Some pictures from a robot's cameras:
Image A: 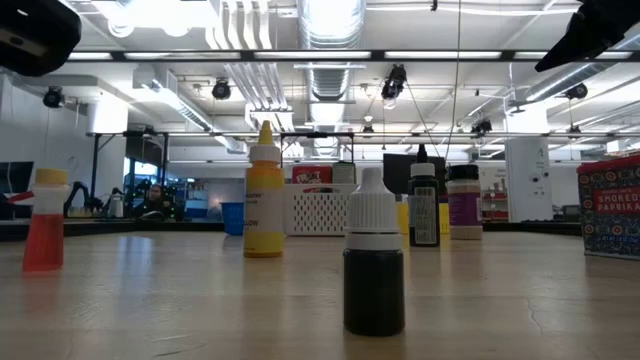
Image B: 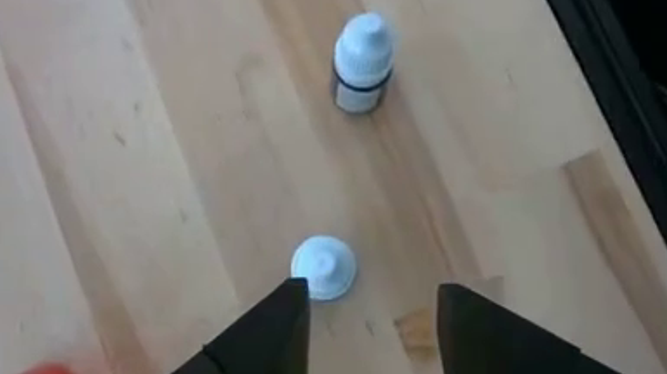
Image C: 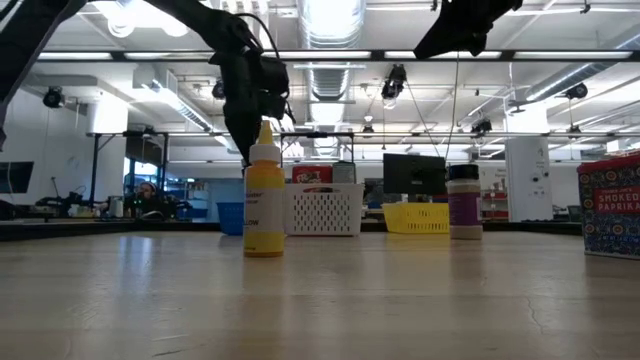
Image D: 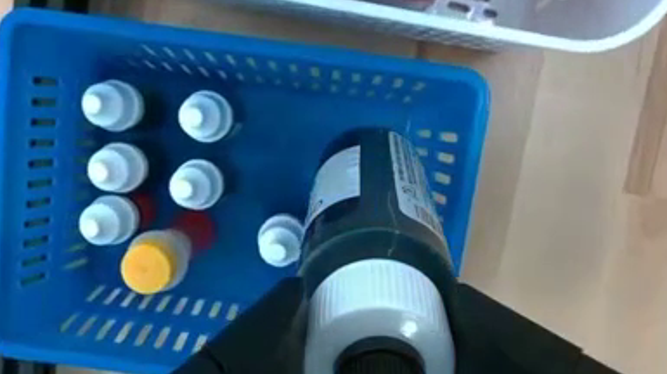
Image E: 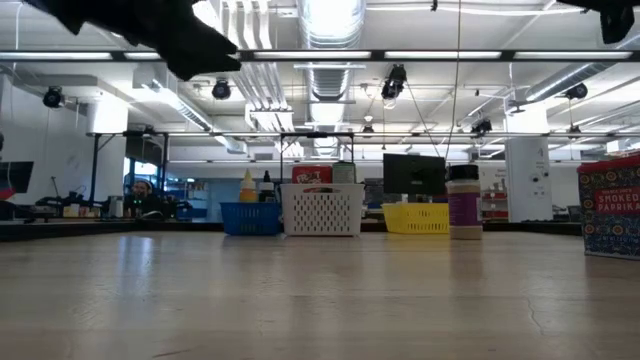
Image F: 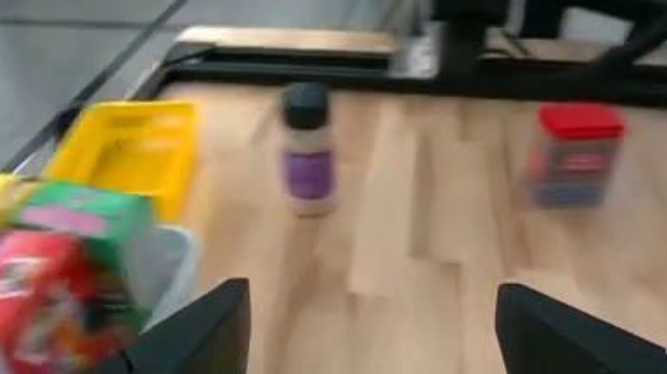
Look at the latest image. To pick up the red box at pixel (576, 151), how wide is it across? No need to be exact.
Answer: 65 mm
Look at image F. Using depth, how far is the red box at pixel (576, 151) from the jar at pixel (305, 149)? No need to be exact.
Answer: 227 mm
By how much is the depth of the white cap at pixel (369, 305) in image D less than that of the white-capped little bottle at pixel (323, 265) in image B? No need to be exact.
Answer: 47 mm
